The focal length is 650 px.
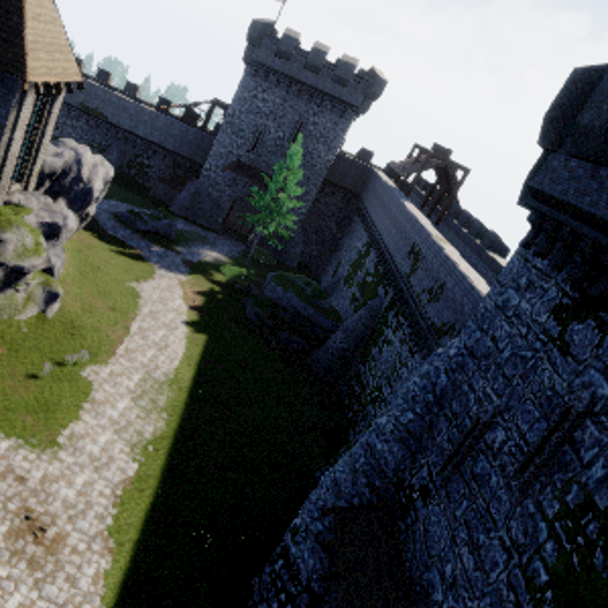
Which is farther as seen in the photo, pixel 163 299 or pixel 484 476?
pixel 163 299

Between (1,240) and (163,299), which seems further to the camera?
(163,299)

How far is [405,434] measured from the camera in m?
17.6

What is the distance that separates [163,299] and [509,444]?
27604 millimetres

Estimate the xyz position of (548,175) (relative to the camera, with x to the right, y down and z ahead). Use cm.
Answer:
(539, -292, 1657)

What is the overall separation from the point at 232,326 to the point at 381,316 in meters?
8.73

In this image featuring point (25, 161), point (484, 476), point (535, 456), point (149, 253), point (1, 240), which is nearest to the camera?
point (535, 456)

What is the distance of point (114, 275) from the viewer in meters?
37.2

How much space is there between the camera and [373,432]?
61.2ft

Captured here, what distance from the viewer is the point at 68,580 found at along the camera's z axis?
656 inches

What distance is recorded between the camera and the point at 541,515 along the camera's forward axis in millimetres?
11565

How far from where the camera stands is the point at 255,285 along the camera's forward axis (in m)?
45.4

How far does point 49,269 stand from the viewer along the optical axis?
92.7 ft

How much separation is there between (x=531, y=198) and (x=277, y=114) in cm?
4195

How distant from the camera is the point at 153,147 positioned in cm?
6013

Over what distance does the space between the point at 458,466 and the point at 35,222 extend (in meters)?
22.1

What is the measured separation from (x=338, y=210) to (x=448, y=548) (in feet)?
164

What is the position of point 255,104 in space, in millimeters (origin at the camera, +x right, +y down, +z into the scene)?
(-4515, -16782, 55863)

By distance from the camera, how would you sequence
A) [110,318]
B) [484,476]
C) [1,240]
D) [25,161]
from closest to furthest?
[484,476], [1,240], [25,161], [110,318]

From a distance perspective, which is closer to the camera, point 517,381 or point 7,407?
point 517,381

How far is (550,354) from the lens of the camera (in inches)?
541

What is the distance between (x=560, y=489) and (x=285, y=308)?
104ft

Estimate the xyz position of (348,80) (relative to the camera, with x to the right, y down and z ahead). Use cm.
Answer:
(304, -1784, 5459)
